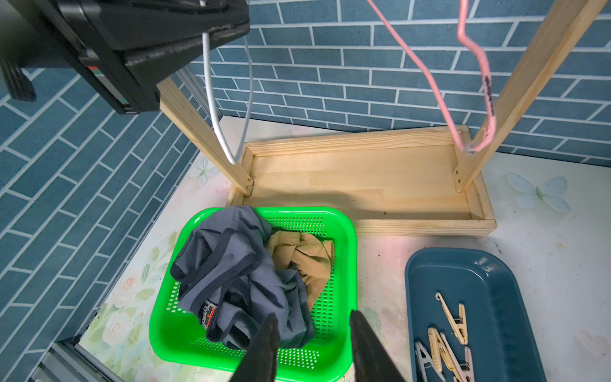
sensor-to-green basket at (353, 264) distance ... 37.0 cm
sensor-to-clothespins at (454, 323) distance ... 37.1 cm
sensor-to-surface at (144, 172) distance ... 63.0 cm
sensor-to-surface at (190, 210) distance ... 62.9 cm
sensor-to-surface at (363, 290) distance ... 43.7 cm
